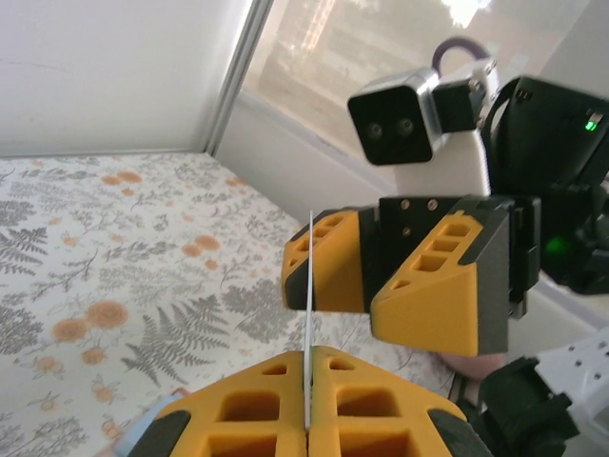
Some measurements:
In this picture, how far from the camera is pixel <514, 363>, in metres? 0.41 m.
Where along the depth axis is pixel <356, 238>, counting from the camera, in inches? 8 in.
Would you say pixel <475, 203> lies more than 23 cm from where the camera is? Nope.
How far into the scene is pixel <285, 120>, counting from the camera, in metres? 0.90 m.
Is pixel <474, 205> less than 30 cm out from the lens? Yep.
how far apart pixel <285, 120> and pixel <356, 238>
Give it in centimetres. 75 cm.
